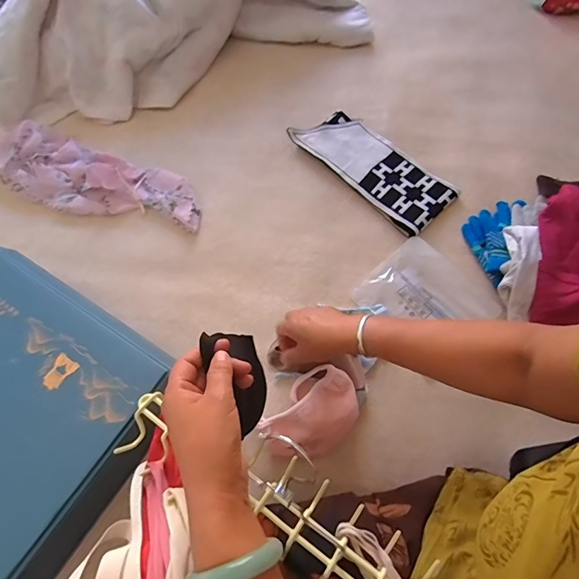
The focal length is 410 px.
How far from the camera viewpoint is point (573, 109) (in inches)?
32.58

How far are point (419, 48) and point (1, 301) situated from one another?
912 millimetres

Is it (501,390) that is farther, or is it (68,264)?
(68,264)

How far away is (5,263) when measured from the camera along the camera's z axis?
0.549m

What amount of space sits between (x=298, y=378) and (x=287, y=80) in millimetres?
605

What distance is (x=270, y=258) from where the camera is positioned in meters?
0.668

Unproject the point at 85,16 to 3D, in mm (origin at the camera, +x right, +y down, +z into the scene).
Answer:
(-383, -514, 767)

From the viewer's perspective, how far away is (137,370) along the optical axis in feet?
1.601

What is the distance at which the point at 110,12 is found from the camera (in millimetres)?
752

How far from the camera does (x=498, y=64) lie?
33.06 inches

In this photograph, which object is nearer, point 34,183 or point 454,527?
point 454,527

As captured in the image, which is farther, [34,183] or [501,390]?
[34,183]

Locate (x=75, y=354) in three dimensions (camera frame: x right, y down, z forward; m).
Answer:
(-0.262, 0.079, 0.498)

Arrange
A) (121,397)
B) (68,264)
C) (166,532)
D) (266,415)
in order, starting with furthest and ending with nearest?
1. (68,264)
2. (266,415)
3. (121,397)
4. (166,532)

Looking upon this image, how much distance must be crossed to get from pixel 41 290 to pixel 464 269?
0.618 metres

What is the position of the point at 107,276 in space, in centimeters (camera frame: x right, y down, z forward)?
(-29.8, -2.1, 66.9)

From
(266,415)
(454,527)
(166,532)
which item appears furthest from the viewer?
(266,415)

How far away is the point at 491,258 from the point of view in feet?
2.138

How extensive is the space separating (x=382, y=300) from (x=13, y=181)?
694 mm

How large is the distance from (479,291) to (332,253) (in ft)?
0.775

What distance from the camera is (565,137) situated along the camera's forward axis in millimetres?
782

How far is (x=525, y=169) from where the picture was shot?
739 mm

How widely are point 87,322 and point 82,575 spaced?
27.5 centimetres
